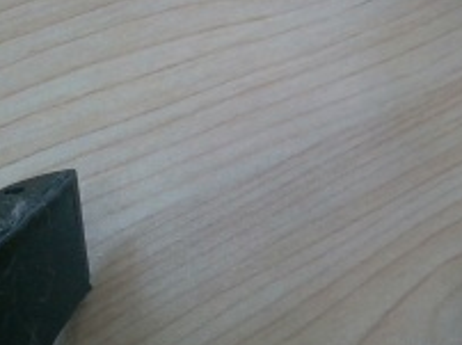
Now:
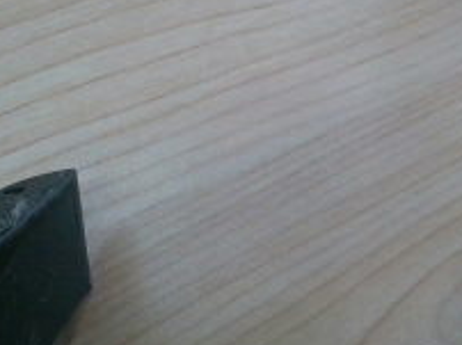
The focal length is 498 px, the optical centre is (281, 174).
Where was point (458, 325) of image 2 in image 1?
[451, 331]
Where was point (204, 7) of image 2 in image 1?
[200, 20]
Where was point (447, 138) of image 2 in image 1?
[439, 146]
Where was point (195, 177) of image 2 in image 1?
[192, 186]
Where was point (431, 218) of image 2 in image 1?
[424, 225]
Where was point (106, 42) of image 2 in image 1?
[104, 54]
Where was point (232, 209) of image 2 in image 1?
[228, 218]
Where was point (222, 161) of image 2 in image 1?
[219, 170]
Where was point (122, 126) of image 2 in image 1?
[120, 137]
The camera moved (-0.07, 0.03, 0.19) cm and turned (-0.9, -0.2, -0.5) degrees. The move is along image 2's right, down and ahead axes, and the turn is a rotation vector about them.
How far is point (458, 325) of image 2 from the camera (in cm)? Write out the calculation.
Same point in image 1: (451, 331)
Lens distortion: small
Corrected for the turn = (451, 331) rotated by (0.9, 0.2, 0.5) degrees = (451, 324)
Parallax in x = 451 - 458 = -7 px, too small to triangulate
Depth ~ 9.3 cm
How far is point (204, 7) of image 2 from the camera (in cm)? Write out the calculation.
Same point in image 1: (200, 20)
Lens distortion: small
Corrected for the turn = (200, 20) rotated by (0.9, 0.2, 0.5) degrees = (203, 11)
Parallax in y = 11 - 7 = 4 px, too small to triangulate
Depth ~ 12.6 cm
